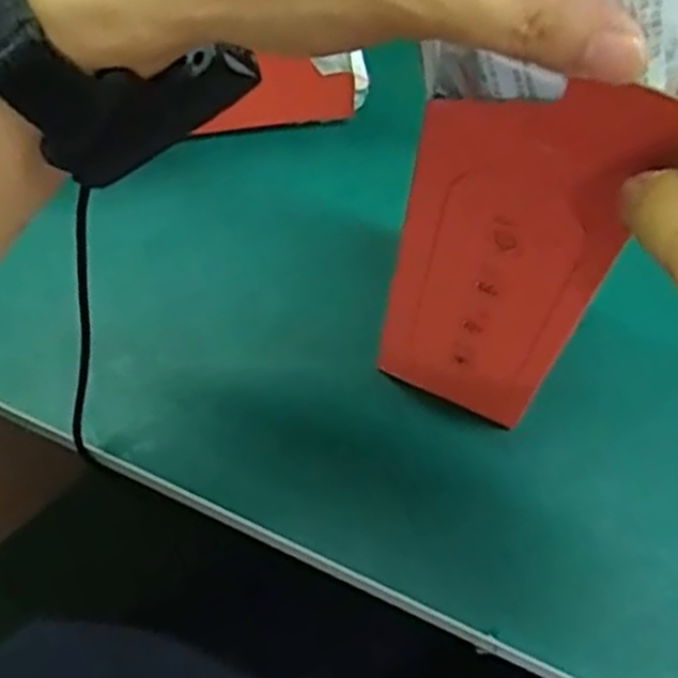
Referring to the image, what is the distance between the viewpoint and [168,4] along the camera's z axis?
20.5 centimetres

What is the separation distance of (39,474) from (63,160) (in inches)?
26.07

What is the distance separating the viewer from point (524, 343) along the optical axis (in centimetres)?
34.0

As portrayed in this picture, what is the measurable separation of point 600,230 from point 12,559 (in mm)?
1128

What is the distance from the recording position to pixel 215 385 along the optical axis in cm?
41.0

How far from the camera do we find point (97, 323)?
419mm

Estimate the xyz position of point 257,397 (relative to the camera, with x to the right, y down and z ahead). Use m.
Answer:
(-0.040, 0.028, 0.410)

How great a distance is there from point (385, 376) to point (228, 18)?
238 mm

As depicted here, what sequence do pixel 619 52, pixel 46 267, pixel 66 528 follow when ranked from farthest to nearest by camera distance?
pixel 66 528 > pixel 46 267 > pixel 619 52

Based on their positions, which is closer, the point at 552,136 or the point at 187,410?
the point at 552,136

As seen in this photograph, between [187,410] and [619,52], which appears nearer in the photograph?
[619,52]

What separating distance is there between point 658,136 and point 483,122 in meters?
0.053

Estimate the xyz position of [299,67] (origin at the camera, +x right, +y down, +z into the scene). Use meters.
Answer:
(-0.021, -0.144, 0.451)

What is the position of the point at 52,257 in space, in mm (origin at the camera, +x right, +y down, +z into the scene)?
(-161, -46, 475)

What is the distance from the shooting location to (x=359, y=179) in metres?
0.464

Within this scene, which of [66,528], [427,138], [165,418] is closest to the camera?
[427,138]

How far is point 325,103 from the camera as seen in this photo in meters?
0.472

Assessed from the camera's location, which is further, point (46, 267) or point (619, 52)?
point (46, 267)

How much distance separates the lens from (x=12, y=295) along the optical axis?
0.476 metres

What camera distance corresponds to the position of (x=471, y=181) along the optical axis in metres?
0.277

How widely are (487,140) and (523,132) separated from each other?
0.013 meters

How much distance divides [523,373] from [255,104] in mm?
223

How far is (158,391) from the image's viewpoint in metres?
0.407
